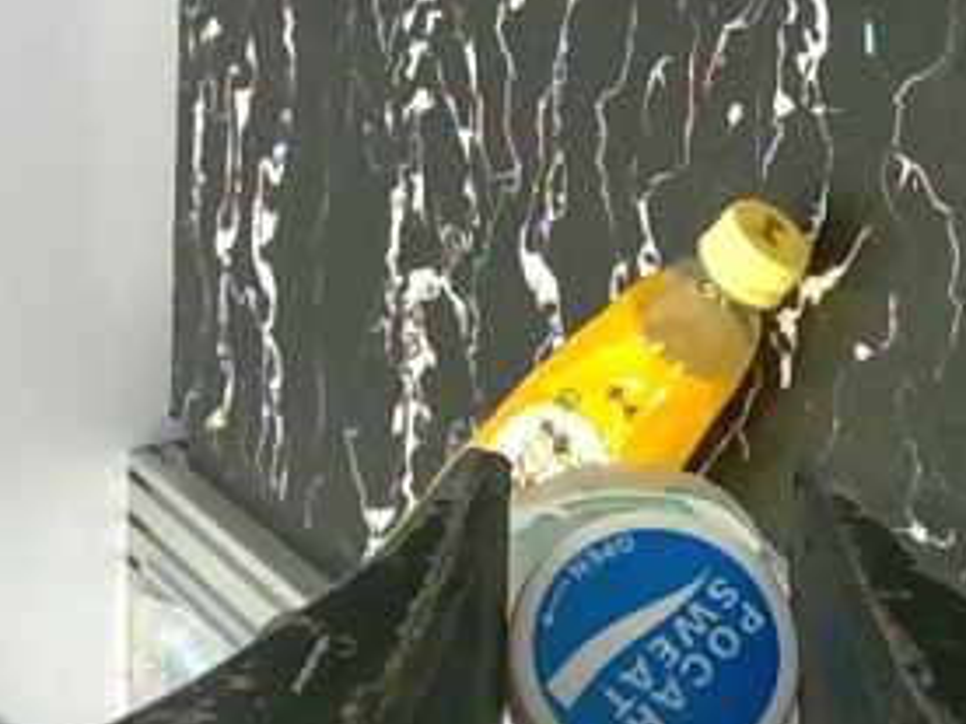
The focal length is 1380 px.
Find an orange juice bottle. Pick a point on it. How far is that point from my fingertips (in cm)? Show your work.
Where the fingertips would meet: pixel (662, 498), depth ≈ 14.9 cm
Orange juice bottle: pixel (645, 375), depth ≈ 42.9 cm
Ahead = object depth − fingertip depth = 42.9 − 14.9 = 28.0 cm
Right of the fingertips ≈ -0.9 cm
Down from the fingertips ≈ -0.2 cm
Straight-line distance = √(ahead² + right² + down²) = √(28.0² + (-0.9)² + (-0.2)²) = 28.0 cm
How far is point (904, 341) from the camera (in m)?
0.415
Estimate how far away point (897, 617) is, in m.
0.098
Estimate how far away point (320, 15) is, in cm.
63.0
